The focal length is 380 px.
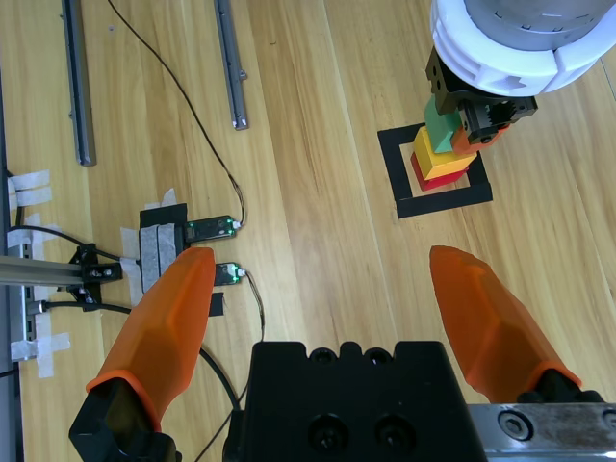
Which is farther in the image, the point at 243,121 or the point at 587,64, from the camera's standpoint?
the point at 243,121

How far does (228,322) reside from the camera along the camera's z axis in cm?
40.5

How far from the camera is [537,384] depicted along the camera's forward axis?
9.1 cm

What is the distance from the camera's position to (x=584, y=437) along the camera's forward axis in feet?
0.234

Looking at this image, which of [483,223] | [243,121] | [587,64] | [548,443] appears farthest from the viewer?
[243,121]

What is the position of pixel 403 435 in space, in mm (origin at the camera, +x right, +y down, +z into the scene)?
(17, 35, 67)

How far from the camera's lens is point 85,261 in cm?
41.5

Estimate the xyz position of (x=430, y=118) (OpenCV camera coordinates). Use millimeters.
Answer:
(101, -99, 309)

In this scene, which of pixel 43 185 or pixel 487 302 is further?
pixel 43 185

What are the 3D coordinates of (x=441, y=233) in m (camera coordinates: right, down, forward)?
(0.141, -0.006, 0.399)

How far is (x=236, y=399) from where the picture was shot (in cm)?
39.0

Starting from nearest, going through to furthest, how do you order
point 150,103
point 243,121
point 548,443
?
point 548,443 → point 243,121 → point 150,103

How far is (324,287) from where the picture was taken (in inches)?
15.79

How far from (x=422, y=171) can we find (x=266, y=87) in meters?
0.209

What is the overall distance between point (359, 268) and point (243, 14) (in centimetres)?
33.9

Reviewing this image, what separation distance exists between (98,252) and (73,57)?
244 millimetres

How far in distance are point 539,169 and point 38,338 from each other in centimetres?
58.2

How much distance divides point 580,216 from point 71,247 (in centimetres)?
55.9

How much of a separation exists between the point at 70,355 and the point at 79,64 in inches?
13.58

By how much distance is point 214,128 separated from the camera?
0.439 m

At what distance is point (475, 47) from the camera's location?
180 millimetres

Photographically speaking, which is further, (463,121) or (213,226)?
(213,226)

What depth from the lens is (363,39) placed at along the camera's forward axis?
0.440m
